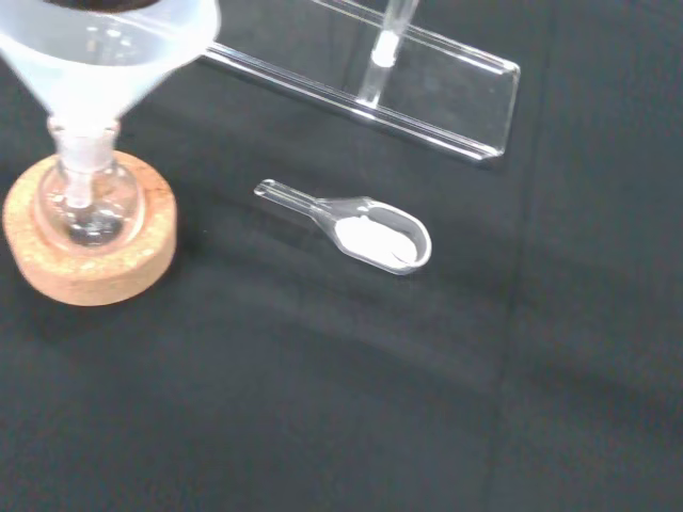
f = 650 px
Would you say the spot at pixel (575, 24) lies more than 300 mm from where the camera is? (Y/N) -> Y
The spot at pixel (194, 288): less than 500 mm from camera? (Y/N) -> Y
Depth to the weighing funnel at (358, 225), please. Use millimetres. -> Roughly 381 mm.
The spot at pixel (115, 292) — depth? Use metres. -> It's 0.323 m away.
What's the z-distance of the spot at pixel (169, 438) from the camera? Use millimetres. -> The depth is 305 mm.
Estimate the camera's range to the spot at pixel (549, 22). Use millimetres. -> Looks like 535 mm.
